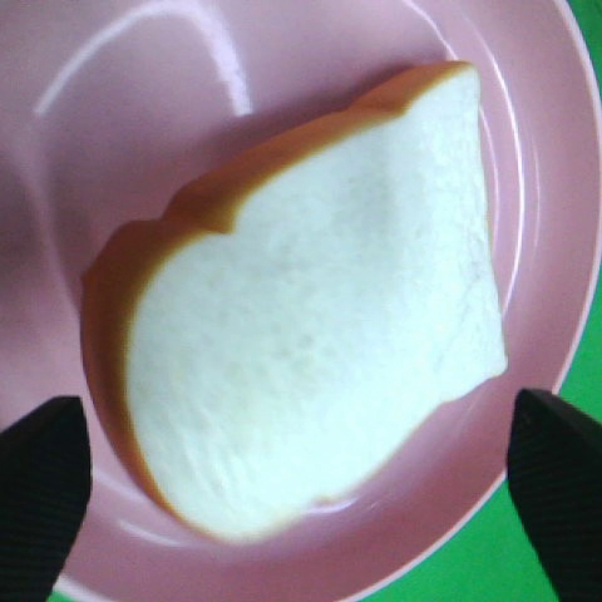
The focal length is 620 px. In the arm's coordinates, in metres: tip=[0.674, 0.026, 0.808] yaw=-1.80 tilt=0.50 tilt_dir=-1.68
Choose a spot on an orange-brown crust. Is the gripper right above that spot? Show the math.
Orange-brown crust: at (205, 207)
Where the gripper would land: (241, 379)
Error right in the image ~ -0.005 m
Error up in the image ~ 0.039 m
Image right, in the arm's axes = (cos(yaw), sin(yaw)) = (cos(-1.80), sin(-1.80)) = (-0.227, -0.974)
Image up, in the arm's axes = (-sin(yaw), cos(yaw)) = (0.974, -0.227)
Move = error right * image right + error up * image up = -0.005 * (-0.227, -0.974) + 0.039 * (0.974, -0.227) = (0.039, -0.004) m
Goal = tip + move = (0.674, 0.026) + (0.039, -0.004) = (0.713, 0.022) m
Distance to move = sqrt(0.039**2 + (-0.004)**2) = 0.039 m
Lined up (within 0.02 m)? 0.039 >= 0.02, so no
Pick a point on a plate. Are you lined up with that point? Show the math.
Plate: at (65, 116)
Where the gripper would land: (241, 379)
Error right in the image ~ -0.029 m
Error up in the image ~ 0.057 m
Image right, in the arm's axes = (cos(yaw), sin(yaw)) = (cos(-1.80), sin(-1.80)) = (-0.227, -0.974)
Image up, in the arm's axes = (-sin(yaw), cos(yaw)) = (0.974, -0.227)
Move = error right * image right + error up * image up = -0.029 * (-0.227, -0.974) + 0.057 * (0.974, -0.227) = (0.062, 0.015) m
Goal = tip + move = (0.674, 0.026) + (0.062, 0.015) = (0.736, 0.041) m
Distance to move = sqrt(0.062**2 + 0.015**2) = 0.064 m
Lined up (within 0.02 m)? 0.064 >= 0.02, so no
